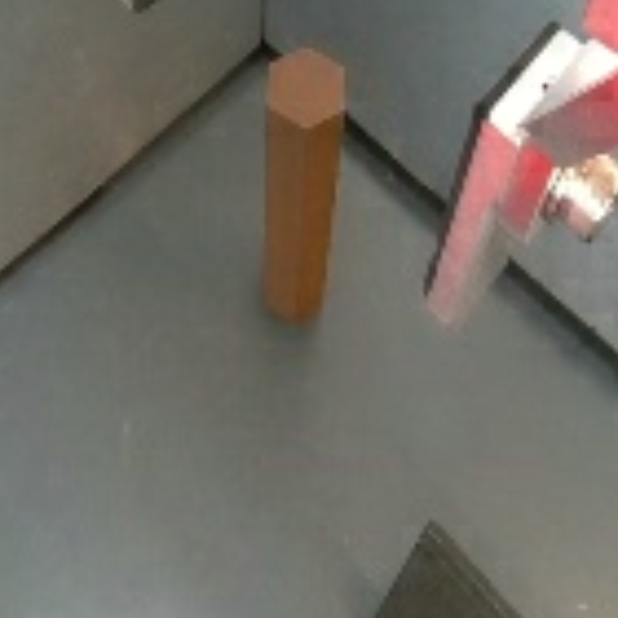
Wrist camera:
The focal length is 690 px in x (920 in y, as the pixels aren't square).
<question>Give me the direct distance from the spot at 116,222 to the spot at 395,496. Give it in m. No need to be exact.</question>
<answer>about 0.17m</answer>
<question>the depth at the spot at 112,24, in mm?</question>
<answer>about 346mm</answer>
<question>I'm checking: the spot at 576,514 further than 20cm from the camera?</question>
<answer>yes</answer>
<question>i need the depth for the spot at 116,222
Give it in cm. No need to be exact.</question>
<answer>about 35cm</answer>
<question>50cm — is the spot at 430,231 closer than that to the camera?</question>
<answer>yes</answer>
